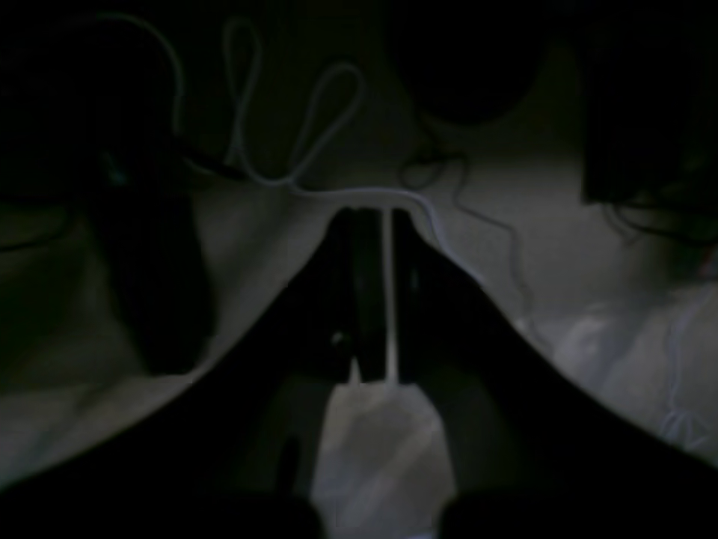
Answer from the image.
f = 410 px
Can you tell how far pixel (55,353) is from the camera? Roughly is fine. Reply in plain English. From where the picture was taken, pixel (55,353) is about 68 centimeters away.
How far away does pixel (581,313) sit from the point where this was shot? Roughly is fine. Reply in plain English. Pixel (581,313) appears at a camera distance of 85 centimeters.
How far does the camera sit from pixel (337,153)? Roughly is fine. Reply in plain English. Pixel (337,153) has a depth from the camera of 63 centimeters.
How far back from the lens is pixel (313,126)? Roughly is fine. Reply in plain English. By my estimate, pixel (313,126) is 61 centimeters from the camera.
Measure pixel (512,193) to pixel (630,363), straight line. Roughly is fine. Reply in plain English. The distance separating pixel (512,193) and pixel (630,363) is roughly 55 centimeters.
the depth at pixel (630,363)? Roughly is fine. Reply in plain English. The estimated depth of pixel (630,363) from the camera is 92 centimeters.
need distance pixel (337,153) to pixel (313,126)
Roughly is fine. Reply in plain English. The vector from pixel (337,153) to pixel (313,126) has a length of 5 centimeters.
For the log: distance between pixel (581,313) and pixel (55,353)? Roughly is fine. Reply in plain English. A string stretched from pixel (581,313) to pixel (55,353) would measure 98 centimeters.
